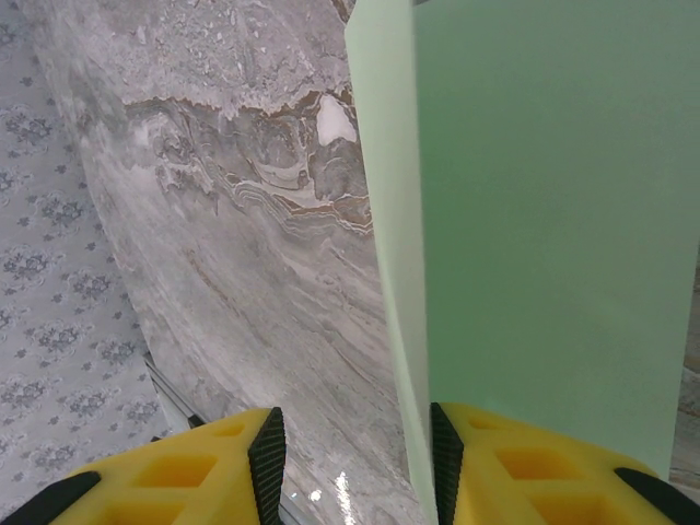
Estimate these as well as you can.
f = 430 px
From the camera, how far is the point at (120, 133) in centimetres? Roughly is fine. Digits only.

36

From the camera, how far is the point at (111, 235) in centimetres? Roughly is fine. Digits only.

55

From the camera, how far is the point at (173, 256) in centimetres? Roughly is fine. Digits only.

37

